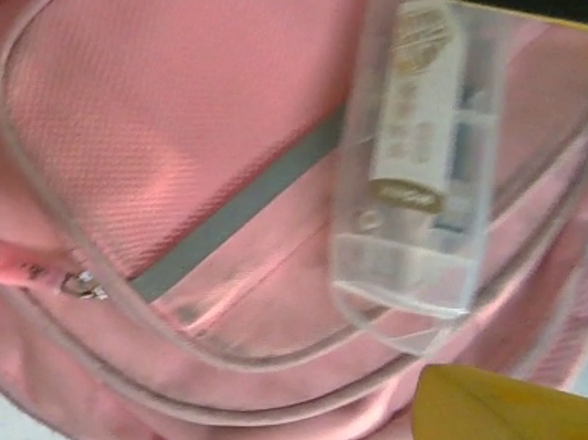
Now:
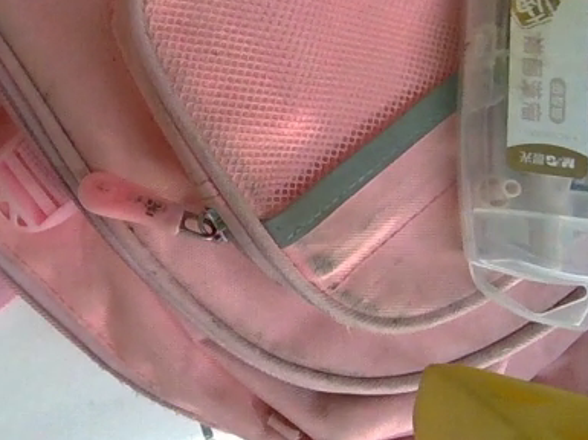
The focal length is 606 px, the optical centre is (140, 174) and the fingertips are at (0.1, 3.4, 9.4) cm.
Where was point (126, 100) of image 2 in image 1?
[11, 175]
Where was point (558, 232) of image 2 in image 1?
[412, 263]
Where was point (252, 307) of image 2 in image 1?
[139, 353]
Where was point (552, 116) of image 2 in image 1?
[415, 156]
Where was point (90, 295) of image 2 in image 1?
[5, 346]
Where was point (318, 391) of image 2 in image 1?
[209, 425]
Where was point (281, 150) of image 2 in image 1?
[144, 214]
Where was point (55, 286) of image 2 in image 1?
out of view
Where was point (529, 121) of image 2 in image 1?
[394, 159]
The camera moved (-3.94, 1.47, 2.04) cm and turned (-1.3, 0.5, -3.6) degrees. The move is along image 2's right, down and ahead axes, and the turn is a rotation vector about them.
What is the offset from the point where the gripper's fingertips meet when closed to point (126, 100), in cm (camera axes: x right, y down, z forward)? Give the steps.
Same point in image 1: (11, 175)
Lens distortion: small
With the camera's turn undone = (11, 175) rotated by (1.3, -0.5, 3.6) degrees = (6, 153)
Shift in x = 6 − 126 = -120 px
Pixels from centre = 6 − 140 = -134 px
Depth = (focal length × move right − pixels from centre × move ahead) / shift = (606 × (-3.94) − (-134) × 2.04) / (-120) = (-2387.64 − (-273.36)) / (-120) = -2114.28 / (-120) = 17.6 cm
Right of the camera = (x − centre x) × depth / focal length = (126 − 140) × 17.6 / 606 = -0.4 cm
Down from the camera = (y − centre y) × depth / focal length = (100 − 174) × 17.6 / 606 = -2.1 cm
Offset = (right, down, depth) − fingertips = (-0.4, -2.1, 17.6) − (0.1, 3.4, 9.4) = (-0.5, -5.5, 8.2) cm
Between the fingers? no
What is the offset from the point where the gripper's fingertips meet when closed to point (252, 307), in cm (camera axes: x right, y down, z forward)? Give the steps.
Same point in image 1: (139, 353)
Lens distortion: small
With the camera's turn undone = (139, 353) rotated by (1.3, -0.5, 3.6) degrees = (123, 338)
Shift in x = 123 − 252 = -129 px
Pixels from centre = 123 − 140 = -17 px
Depth = (focal length × move right − pixels from centre × move ahead) / shift = (606 × (-3.94) − (-17) × 2.04) / (-129) = (-2387.64 − (-34.68)) / (-129) = -2352.96 / (-129) = 18.2 cm
Right of the camera = (x − centre x) × depth / focal length = (252 − 140) × 18.2 / 606 = 3.4 cm
Down from the camera = (y − centre y) × depth / focal length = (307 − 174) × 18.2 / 606 = 4.0 cm
Offset = (right, down, depth) − fingertips = (3.4, 4.0, 18.2) − (0.1, 3.4, 9.4) = (3.3, 0.6, 8.8) cm
Between the fingers? no
